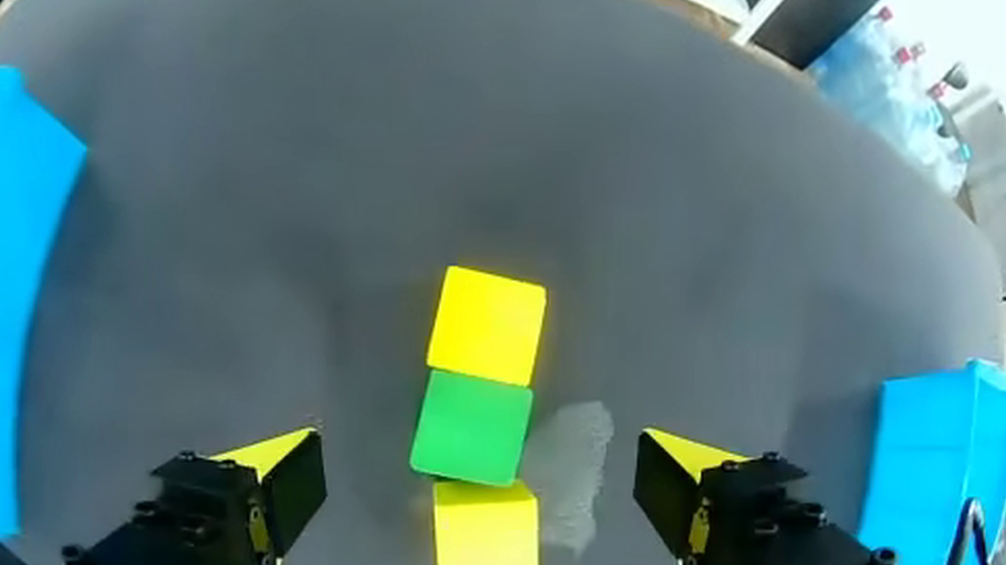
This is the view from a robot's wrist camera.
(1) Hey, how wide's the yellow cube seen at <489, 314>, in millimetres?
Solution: 29 mm
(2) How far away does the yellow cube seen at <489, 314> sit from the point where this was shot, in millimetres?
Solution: 121 mm
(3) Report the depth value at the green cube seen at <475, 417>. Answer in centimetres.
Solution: 11.4 cm
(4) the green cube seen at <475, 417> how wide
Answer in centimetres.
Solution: 2.9 cm
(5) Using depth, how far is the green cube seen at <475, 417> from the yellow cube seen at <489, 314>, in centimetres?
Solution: 2.9 cm
